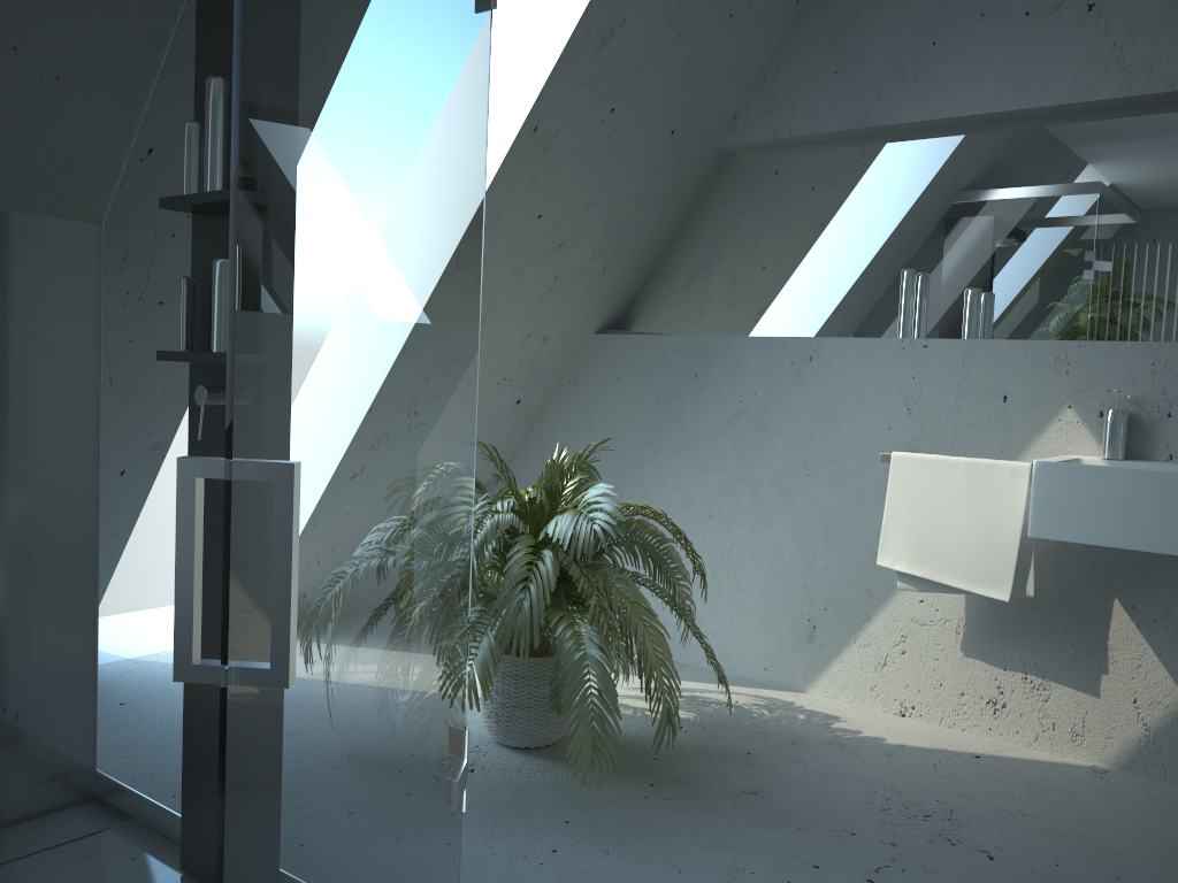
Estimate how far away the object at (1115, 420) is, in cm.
287.0
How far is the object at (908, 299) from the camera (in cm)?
332.7
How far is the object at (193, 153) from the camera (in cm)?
195.8
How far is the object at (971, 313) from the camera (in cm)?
320.0
